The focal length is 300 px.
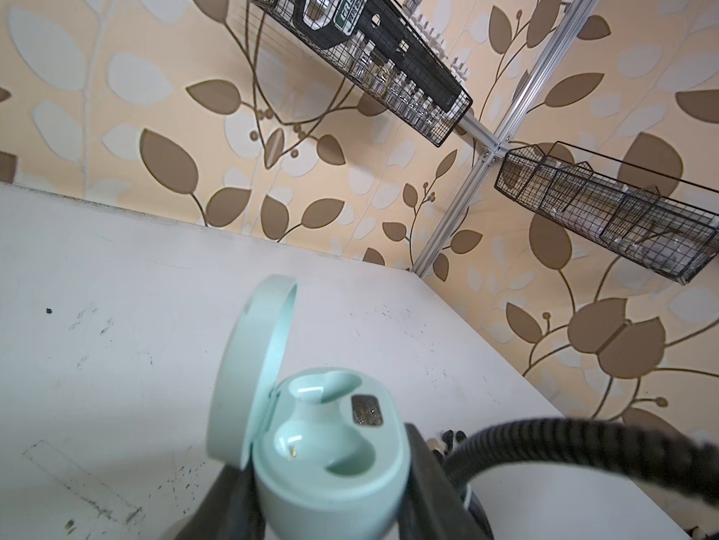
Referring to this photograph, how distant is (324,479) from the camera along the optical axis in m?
0.063

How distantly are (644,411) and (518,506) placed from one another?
440 mm

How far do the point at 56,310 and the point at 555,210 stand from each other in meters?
0.887

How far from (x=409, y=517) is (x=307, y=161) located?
2.078ft

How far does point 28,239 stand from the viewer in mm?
318

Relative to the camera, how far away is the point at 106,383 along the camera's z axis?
0.796ft

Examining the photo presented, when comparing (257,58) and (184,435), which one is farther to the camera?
(257,58)

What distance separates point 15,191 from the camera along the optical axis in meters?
0.369

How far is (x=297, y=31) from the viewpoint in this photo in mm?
379

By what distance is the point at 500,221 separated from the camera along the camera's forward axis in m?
0.886

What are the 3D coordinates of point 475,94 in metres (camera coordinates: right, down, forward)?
(0.288, -0.414, 0.790)

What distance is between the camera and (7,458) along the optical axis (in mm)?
176

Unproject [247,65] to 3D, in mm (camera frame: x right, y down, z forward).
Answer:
(-189, -319, 486)

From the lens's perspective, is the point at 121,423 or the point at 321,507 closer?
the point at 321,507

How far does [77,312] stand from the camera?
27.9cm

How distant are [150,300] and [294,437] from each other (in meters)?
0.355

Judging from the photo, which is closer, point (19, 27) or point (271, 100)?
point (19, 27)
